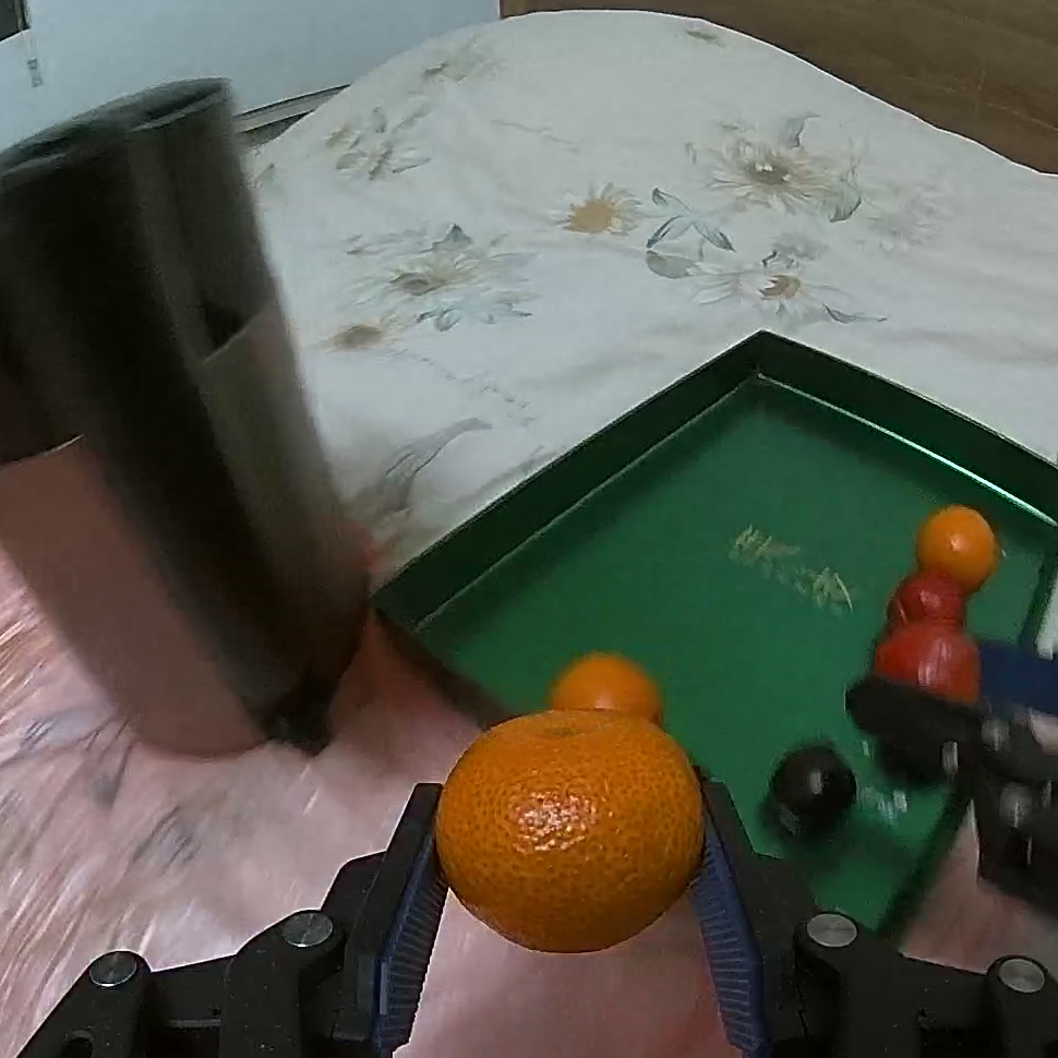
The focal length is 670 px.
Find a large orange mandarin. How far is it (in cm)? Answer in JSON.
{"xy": [569, 832], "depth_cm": 9.4}
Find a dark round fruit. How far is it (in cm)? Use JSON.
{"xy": [813, 791], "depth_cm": 19.9}
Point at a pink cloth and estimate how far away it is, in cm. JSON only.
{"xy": [16, 876], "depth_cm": 19.4}
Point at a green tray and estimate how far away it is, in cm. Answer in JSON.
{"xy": [649, 592], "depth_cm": 28.5}
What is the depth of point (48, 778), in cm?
22.6
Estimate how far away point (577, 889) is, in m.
0.092
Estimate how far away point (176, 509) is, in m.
0.169
